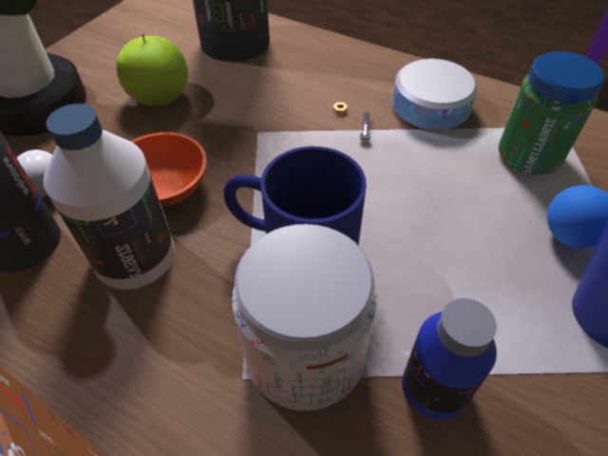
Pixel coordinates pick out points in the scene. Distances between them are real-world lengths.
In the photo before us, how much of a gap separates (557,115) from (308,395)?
12.20 inches

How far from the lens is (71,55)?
61.8cm

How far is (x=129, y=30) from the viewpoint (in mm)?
653

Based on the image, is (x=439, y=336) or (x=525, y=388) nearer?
(x=439, y=336)

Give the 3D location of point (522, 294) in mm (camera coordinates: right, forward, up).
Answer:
(175, 397, -53)

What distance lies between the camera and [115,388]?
0.353 meters

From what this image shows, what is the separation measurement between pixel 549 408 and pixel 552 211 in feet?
0.519

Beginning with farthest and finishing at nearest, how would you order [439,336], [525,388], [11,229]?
[11,229] > [525,388] > [439,336]

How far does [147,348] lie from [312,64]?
1.280 feet

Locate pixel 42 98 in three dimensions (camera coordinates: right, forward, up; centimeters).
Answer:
(-26.6, 50.7, 13.2)

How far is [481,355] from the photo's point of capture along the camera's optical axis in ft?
0.919

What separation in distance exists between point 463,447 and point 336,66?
1.445 ft

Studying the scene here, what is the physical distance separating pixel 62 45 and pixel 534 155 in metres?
0.572

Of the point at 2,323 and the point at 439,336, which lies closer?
the point at 439,336

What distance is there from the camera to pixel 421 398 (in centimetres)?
32.3

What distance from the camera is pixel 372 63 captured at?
1.978ft

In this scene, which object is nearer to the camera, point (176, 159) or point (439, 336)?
point (439, 336)

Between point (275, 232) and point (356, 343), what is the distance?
0.082 m

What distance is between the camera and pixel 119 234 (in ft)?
1.157

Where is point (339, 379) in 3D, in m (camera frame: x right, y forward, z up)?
(0.022, 0.307, -0.093)

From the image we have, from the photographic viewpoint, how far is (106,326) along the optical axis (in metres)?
0.383

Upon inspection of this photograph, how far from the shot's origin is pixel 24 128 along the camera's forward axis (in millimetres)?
511

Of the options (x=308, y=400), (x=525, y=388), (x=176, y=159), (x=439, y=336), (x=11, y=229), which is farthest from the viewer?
(x=176, y=159)
